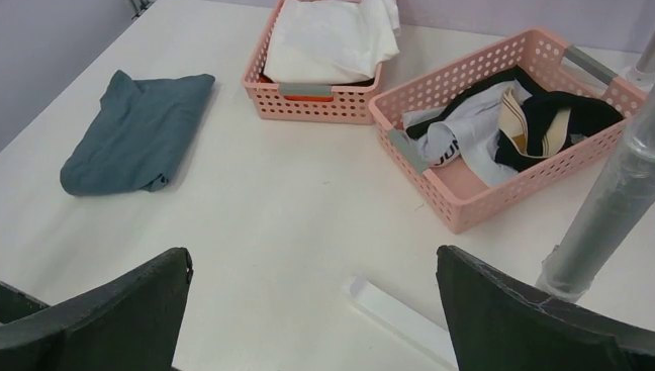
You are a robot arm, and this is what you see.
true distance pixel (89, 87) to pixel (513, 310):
936 millimeters.
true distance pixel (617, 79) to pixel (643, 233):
197 millimeters.
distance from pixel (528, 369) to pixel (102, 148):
739 millimeters.
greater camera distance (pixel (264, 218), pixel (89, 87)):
Pixel (89, 87).
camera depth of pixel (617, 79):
569 millimeters.
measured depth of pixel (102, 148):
697 millimeters.
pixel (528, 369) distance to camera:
85 millimeters.
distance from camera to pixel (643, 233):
524 millimeters.
